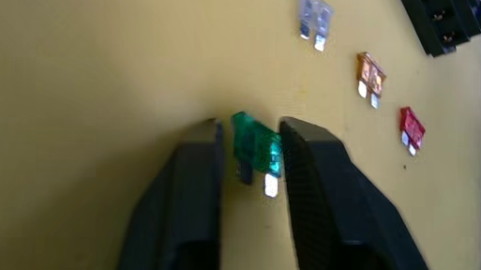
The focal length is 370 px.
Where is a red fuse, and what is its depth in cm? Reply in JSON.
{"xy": [413, 129], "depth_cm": 18.0}
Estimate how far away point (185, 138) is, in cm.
8.5
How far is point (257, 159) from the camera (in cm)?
10.0
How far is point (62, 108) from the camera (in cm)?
7.5
